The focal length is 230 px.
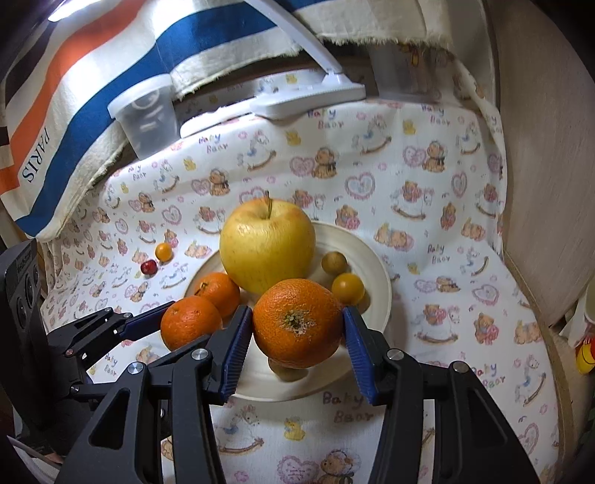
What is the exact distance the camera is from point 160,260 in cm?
29.4

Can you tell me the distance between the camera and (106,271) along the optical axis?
0.324 metres

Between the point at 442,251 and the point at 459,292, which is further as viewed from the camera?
the point at 442,251

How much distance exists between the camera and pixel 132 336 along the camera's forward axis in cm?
13.4

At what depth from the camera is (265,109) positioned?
19.9cm

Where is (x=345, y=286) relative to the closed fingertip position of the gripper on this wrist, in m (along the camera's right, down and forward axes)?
(0.039, -0.007, 0.056)

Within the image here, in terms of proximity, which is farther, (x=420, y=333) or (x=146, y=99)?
(x=146, y=99)

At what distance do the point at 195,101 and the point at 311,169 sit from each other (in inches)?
9.82

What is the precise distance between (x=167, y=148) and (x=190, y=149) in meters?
0.046

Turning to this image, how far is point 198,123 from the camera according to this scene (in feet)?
0.846

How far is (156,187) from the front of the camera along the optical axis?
0.872 feet

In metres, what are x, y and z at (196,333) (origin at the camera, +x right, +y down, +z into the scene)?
(-0.069, 0.056, 0.137)

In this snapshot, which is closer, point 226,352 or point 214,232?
point 226,352

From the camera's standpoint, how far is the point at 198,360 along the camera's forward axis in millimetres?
72

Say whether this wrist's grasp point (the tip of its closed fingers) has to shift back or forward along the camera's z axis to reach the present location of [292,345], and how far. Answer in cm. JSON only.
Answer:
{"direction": "back", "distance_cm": 2.9}

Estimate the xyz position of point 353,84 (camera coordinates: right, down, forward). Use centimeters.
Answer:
(6.5, -19.7, 21.1)

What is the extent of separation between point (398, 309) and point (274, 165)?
0.666 ft

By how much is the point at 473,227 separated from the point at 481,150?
0.104 meters

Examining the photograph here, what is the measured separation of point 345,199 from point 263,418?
24.1 cm

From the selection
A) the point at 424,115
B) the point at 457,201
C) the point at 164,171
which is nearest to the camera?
the point at 424,115

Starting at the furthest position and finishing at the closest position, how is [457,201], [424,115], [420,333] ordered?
[457,201] > [424,115] > [420,333]

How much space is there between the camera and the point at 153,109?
0.708 feet

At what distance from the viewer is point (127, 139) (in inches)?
10.14

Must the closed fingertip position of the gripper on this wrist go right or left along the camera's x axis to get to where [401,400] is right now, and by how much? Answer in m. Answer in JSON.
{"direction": "right", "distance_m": 0.030}

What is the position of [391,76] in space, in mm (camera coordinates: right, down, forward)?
(111, -206, 194)

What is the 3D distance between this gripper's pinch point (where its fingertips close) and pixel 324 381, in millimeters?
53

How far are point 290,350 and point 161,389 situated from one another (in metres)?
0.061
